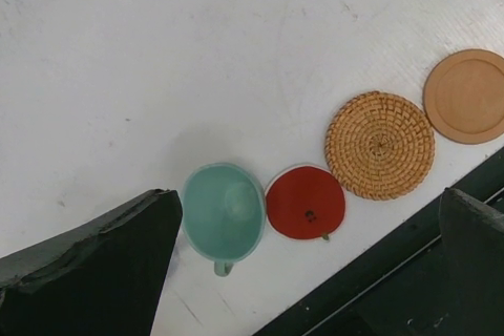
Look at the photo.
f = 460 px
In the unaltered camera image, is the mint cup to the left or right of the gripper?
Answer: left
Swiping the mint cup toward the gripper: left or right, from the camera's view?
Answer: right
